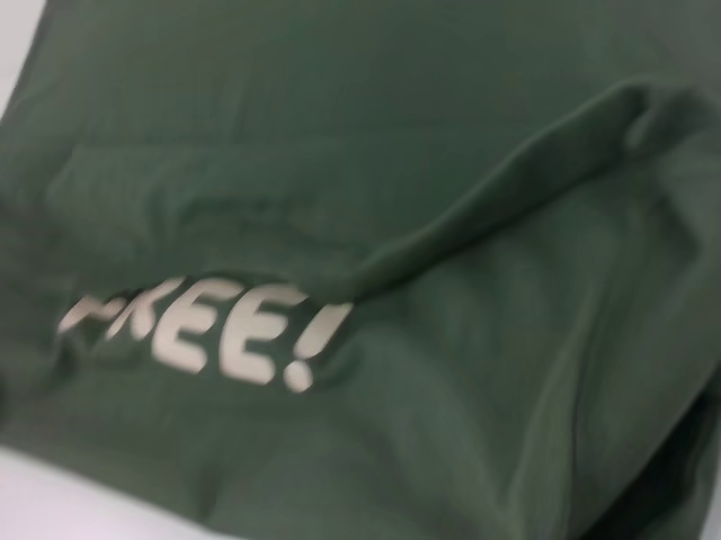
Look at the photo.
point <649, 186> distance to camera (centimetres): 27.3
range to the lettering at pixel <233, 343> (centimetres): 33.2
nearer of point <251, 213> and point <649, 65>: point <649, 65>
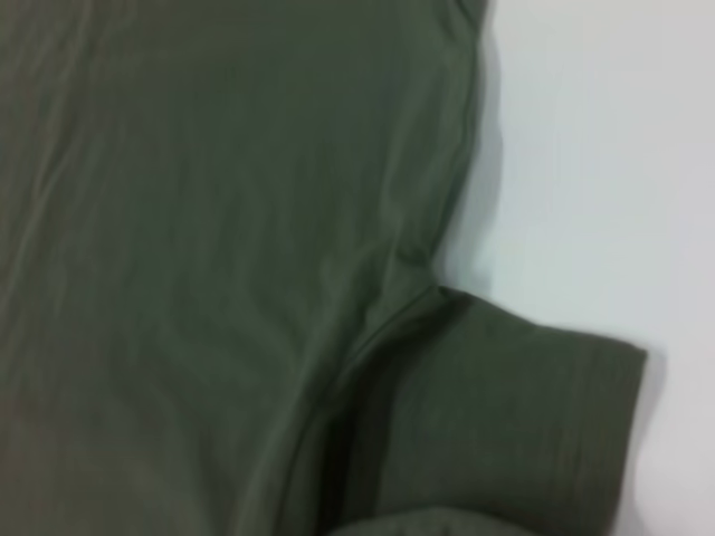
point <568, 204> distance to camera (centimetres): 25.2
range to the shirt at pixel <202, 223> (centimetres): 32.9
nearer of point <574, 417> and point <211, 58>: point <574, 417>
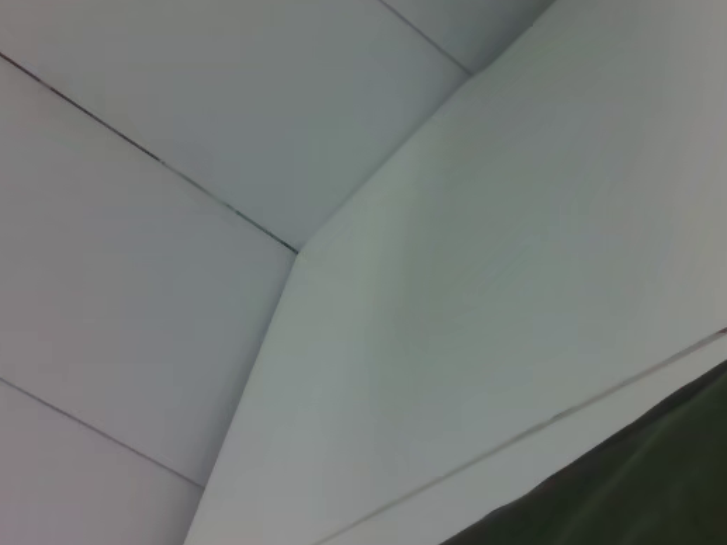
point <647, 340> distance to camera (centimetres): 45.5
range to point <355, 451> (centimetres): 69.3
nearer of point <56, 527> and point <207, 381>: point <56, 527>
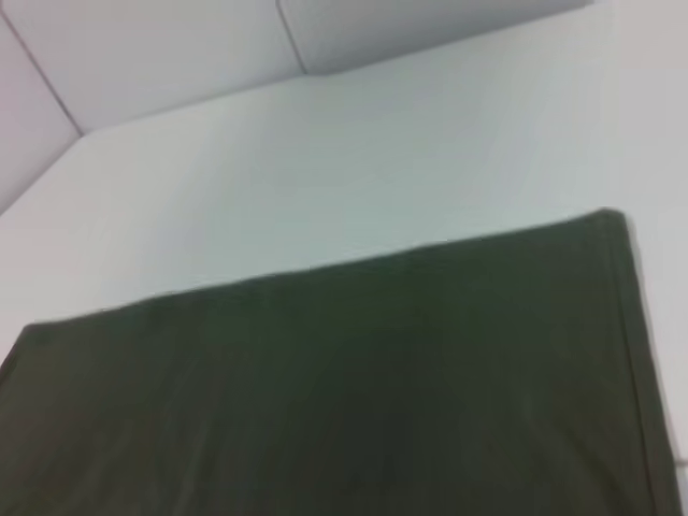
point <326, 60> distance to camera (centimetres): 88.6
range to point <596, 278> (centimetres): 41.2
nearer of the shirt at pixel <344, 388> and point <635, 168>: shirt at pixel <344, 388>
